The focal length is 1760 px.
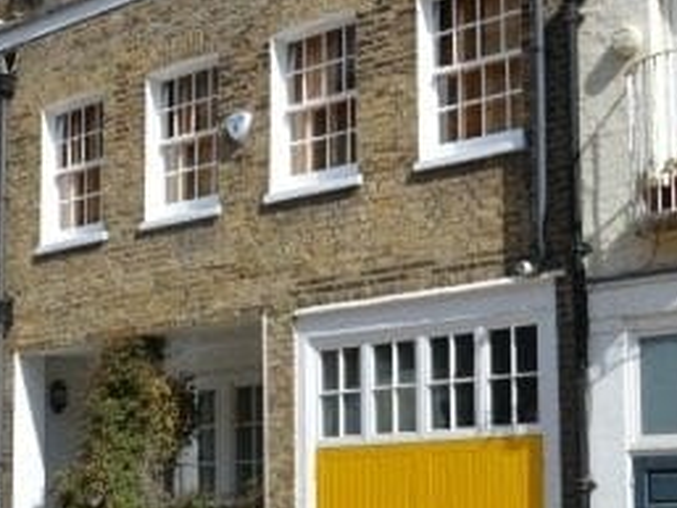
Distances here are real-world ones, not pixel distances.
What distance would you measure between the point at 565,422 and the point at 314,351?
2.87m

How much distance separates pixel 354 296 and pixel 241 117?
227cm

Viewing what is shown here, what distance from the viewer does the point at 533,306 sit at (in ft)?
44.6

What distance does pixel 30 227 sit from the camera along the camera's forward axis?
18793 mm

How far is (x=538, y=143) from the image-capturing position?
1360 centimetres

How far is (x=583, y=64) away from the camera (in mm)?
13548

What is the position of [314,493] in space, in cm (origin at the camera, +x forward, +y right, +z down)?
(1520, -20, 207)

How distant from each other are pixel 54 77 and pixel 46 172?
3.32 ft

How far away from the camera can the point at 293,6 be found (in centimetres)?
1604

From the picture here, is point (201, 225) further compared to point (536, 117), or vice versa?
point (201, 225)

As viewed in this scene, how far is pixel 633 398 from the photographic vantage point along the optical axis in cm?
1294

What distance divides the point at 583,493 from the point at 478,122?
3255 millimetres

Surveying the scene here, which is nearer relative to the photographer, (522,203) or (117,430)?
(522,203)

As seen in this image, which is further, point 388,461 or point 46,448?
point 46,448

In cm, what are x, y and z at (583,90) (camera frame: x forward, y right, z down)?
(1354, 183, -122)

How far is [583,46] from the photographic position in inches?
535

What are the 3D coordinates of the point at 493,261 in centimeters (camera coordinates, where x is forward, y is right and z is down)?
(1395, 121, 7)

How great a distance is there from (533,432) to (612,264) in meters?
1.45

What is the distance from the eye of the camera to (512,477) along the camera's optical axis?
13650mm

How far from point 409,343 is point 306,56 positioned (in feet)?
10.0

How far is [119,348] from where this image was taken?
17.0 metres
